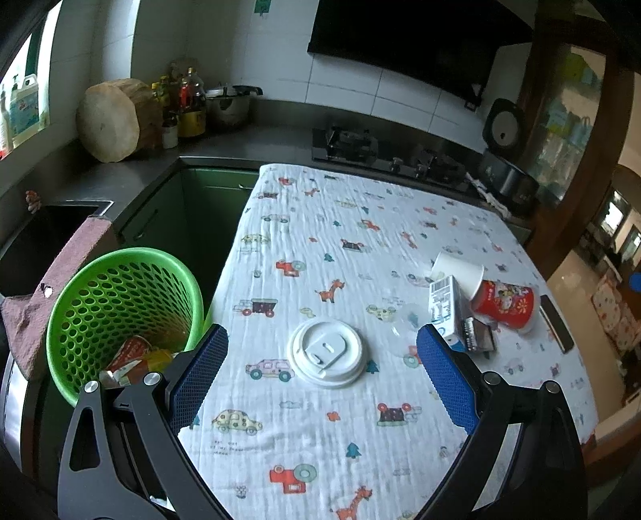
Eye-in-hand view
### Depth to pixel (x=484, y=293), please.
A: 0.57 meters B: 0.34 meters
B

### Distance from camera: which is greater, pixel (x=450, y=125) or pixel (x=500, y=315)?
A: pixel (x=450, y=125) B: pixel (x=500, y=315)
A

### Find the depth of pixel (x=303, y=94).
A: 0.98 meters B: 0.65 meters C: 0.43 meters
A

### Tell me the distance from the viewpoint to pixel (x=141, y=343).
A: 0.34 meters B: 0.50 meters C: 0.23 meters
A

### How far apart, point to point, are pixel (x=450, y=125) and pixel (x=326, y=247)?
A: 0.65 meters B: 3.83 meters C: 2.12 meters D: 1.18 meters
D

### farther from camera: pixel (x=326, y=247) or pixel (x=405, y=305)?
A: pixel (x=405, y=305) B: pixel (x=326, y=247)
B

